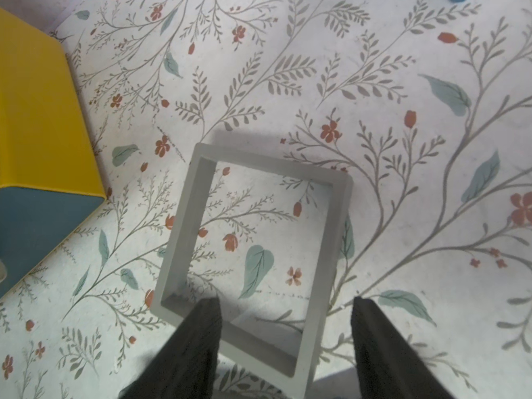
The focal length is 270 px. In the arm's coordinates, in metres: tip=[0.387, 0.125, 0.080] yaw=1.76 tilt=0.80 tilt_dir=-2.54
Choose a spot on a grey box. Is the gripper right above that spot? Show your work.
Grey box: pixel (286, 370)
Where the gripper would land: (327, 288)
Offset right in the picture: about -0.024 m
Offset up in the picture: about -0.040 m
Picture right, in the arm's axes = (cos(yaw), sin(yaw)) = (cos(1.76), sin(1.76)) = (-0.188, 0.982)
Picture up, in the arm's axes = (-sin(yaw), cos(yaw)) = (-0.982, -0.188)
Move = offset right * picture right + offset up * picture up = -0.024 * (-0.188, 0.982) + (-0.040) * (-0.982, -0.188) = (0.044, -0.016) m
Target = tip + move = (0.387, 0.125) + (0.044, -0.016) = (0.431, 0.109) m
Length of the move = sqrt(0.044^2 + (-0.016)^2) = 0.047 m
Lined up (within 0.02 m)? 0.047 >= 0.02, so no
